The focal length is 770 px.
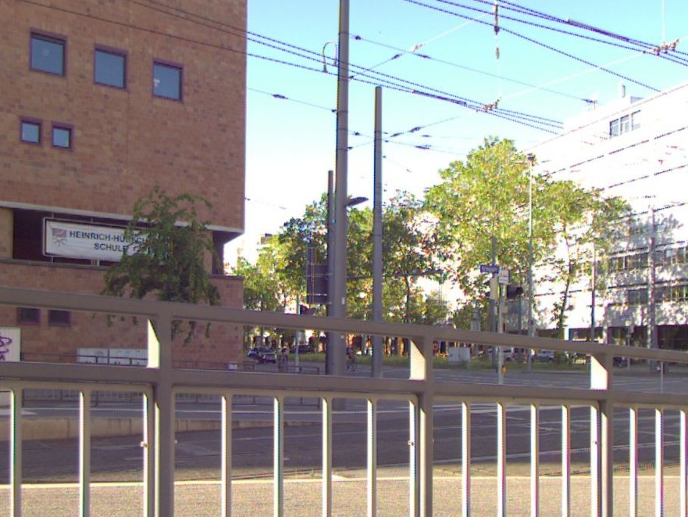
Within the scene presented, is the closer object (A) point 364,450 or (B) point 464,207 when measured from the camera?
(A) point 364,450

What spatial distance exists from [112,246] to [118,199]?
1859 millimetres

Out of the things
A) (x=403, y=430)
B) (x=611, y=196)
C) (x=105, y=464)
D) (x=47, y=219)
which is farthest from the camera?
(x=611, y=196)

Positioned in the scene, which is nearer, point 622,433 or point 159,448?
point 159,448

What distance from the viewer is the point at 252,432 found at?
37.3 ft

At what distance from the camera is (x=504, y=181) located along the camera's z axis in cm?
6696

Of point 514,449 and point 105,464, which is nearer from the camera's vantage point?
point 105,464

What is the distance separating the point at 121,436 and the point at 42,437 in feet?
3.93

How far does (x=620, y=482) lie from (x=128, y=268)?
68.2 ft

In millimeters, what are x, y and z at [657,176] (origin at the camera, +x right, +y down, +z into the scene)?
(28671, -7051, 75247)

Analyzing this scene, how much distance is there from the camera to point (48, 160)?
96.0ft

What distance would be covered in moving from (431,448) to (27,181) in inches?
919

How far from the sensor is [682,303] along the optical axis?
233ft

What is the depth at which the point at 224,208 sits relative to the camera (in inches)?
1343

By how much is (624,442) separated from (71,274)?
23.4 meters

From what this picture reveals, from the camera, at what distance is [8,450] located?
8813mm

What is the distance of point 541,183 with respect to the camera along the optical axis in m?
69.5

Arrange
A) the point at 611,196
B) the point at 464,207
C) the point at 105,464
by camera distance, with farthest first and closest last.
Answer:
the point at 464,207 > the point at 611,196 > the point at 105,464

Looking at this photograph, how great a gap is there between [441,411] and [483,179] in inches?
2195

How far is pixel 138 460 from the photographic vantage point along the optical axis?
854 centimetres

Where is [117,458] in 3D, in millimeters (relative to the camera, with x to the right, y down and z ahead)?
(-2687, 2264, 8736)

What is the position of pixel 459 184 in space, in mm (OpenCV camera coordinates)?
(10406, -6357, 73193)

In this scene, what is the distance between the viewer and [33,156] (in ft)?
94.8
